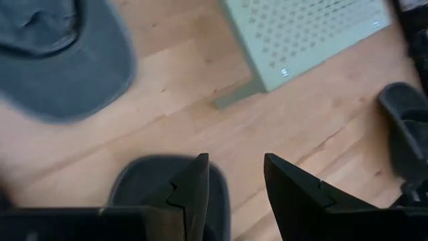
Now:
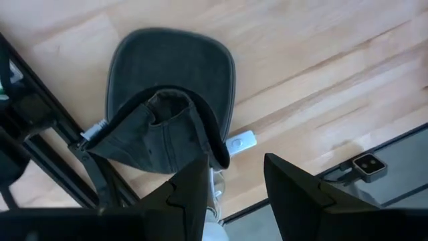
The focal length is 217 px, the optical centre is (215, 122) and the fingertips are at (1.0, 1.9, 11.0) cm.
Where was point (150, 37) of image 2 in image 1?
[148, 164]
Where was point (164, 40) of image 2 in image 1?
[159, 165]
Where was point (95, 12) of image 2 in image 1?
[98, 148]
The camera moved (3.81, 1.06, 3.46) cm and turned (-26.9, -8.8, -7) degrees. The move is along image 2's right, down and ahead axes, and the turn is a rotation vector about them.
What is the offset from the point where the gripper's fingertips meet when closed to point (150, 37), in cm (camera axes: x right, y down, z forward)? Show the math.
In image 1: (148, 164)
Lens distortion: small
With the camera's turn undone = (148, 164) rotated by (26.9, 8.8, 7) degrees = (184, 54)
Parallax in x = 184 - 150 = 34 px
Pixels from centre = 184 - 215 = -31 px
Depth = (focal length * move right - pixels from centre * move ahead) / parallax = (217 * 3.81 - (-31) * 3.46) / 34 = (826.77 - (-107.26)) / 34 = 934.03 / 34 = 27.5 cm
Right of the camera = (x - centre x) * depth / focal length = (150 - 215) * 27.5 / 217 = -8.2 cm
Down from the camera = (y - centre y) * depth / focal length = (37 - 122) * 27.5 / 217 = -10.8 cm
From the fingertips = (right, down, depth) - fingertips = (-8.2, -10.8, 27.5) - (1.0, 1.9, 11.0) = (-9.2, -12.7, 16.5) cm
Between the fingers? no
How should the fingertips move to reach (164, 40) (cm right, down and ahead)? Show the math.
In image 1: (159, 165)
Lens distortion: small
With the camera's turn undone = (159, 165) rotated by (26.9, 8.8, 7) degrees = (195, 56)
Parallax in x = 195 - 164 = 31 px
Pixels from centre = 195 - 215 = -20 px
Depth = (focal length * move right - pixels from centre * move ahead) / parallax = (217 * 3.81 - (-20) * 3.46) / 31 = (826.77 - (-69.2)) / 31 = 895.97 / 31 = 28.9 cm
Right of the camera = (x - centre x) * depth / focal length = (164 - 215) * 28.9 / 217 = -6.8 cm
Down from the camera = (y - centre y) * depth / focal length = (40 - 122) * 28.9 / 217 = -10.9 cm
From the fingertips = (right, down, depth) - fingertips = (-6.8, -10.9, 28.9) - (1.0, 1.9, 11.0) = (-7.8, -12.8, 17.9) cm
Between the fingers? no
